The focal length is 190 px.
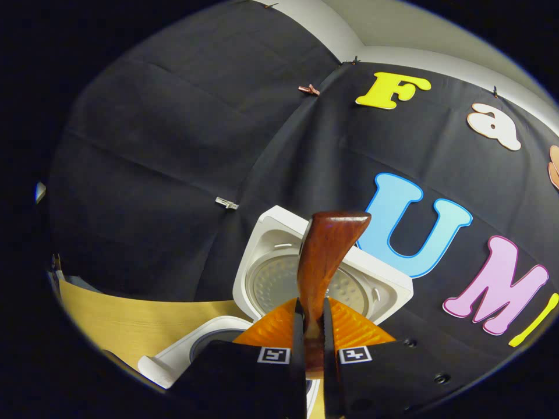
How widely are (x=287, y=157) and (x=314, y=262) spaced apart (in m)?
0.661

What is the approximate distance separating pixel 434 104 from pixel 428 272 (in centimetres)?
71.3

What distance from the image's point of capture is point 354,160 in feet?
1.872

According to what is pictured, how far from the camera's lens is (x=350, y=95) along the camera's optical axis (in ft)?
2.043

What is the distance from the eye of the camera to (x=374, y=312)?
19.5cm

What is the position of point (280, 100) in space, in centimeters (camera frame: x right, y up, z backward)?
(-2.0, 56.1, -71.7)

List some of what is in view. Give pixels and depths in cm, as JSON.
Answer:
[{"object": "wooden spoon", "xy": [325, 256], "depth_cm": 9.0}, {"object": "open lid", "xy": [287, 274], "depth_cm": 23.1}]

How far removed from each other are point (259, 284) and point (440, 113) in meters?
0.833

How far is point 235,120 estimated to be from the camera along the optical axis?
2.352 ft

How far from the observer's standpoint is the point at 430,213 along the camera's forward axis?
42.4 centimetres

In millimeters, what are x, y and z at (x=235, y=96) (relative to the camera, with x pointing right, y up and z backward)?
(-218, 554, -667)

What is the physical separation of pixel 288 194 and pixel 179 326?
594 millimetres

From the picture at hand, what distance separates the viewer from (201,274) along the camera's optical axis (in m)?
0.802

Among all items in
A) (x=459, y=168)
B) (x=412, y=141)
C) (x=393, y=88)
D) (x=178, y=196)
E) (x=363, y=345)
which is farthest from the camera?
(x=178, y=196)

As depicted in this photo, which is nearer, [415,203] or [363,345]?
[363,345]

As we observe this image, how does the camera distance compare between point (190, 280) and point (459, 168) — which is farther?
point (190, 280)

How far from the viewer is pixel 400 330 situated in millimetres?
376

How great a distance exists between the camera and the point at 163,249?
0.844m
